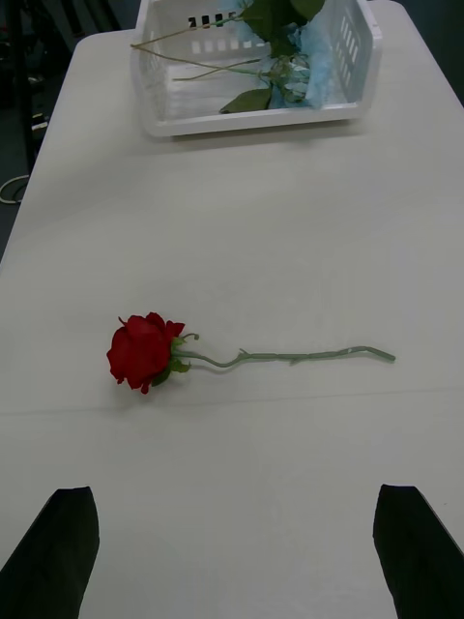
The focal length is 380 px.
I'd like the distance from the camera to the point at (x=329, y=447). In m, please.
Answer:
0.372 meters
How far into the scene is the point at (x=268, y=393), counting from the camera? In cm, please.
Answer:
40.5 centimeters
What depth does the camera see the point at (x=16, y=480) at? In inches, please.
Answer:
15.1 inches
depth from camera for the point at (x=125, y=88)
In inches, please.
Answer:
29.3 inches
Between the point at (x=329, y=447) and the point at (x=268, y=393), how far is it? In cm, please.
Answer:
8.0 centimeters
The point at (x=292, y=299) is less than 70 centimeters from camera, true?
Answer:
yep
